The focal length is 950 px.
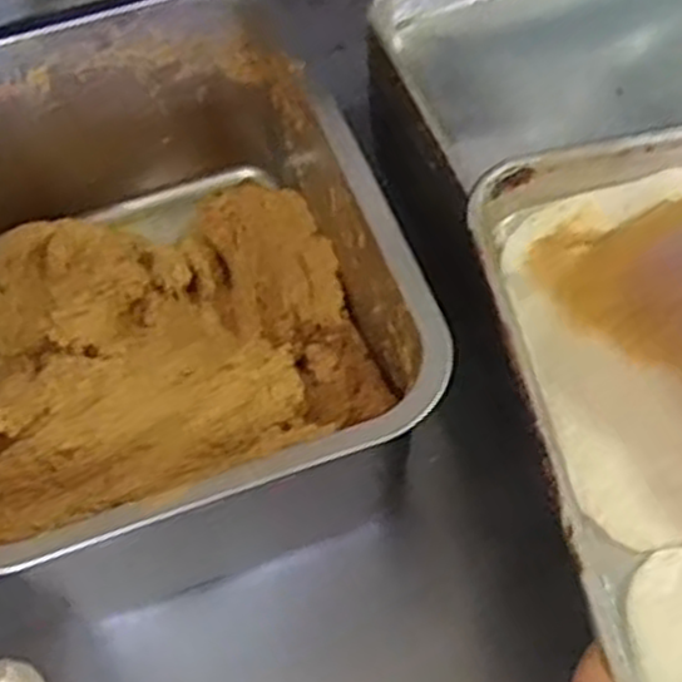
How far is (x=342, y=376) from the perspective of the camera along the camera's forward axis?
53.4 centimetres

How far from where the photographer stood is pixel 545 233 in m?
0.483

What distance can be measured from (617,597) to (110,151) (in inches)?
19.53

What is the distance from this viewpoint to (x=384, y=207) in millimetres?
504

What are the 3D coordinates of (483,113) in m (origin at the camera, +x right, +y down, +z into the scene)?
(0.087, -0.138, 0.590)

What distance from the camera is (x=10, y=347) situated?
0.587 metres

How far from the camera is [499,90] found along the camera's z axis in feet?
1.979

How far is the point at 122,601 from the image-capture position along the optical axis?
529 mm

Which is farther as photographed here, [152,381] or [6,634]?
[6,634]

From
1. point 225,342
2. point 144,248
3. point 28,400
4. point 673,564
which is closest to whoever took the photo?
point 673,564

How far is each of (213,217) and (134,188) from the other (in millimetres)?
116

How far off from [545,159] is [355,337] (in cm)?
16.6

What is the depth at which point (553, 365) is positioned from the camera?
1.439 feet

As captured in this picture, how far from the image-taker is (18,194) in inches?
27.90

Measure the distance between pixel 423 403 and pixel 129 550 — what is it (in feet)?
0.657

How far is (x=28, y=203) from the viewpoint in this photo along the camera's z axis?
71.9 cm

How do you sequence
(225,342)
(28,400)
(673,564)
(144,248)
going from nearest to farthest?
(673,564), (28,400), (225,342), (144,248)

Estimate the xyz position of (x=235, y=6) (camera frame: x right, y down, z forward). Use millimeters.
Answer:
(-66, -208, 617)

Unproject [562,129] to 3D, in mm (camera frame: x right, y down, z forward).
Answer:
(134, -127, 581)

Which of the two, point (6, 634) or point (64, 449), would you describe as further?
point (6, 634)

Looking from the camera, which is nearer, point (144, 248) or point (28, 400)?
point (28, 400)

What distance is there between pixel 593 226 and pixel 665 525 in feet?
0.548

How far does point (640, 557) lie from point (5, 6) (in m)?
0.724
